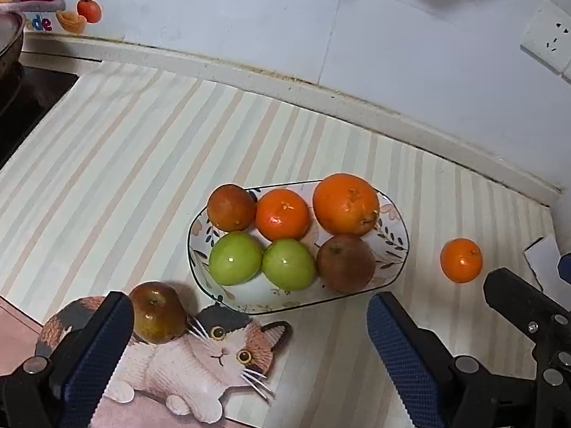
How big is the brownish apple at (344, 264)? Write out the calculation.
Physical span ~ 6.2 cm
Endpoints: (326, 284), (366, 243)
Span in pixels = sqrt((366 - 326)**2 + (284 - 243)**2) = 57 px
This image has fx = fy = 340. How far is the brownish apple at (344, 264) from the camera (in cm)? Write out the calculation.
Distance = focal length * physical span / span in pixels = 340 * 6.2 / 57 = 37.0 cm
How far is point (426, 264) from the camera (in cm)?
41.5
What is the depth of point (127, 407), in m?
0.296
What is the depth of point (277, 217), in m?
0.375
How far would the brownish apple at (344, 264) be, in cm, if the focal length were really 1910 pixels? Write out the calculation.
Distance = focal length * physical span / span in pixels = 1910 * 6.2 / 57 = 207.8 cm
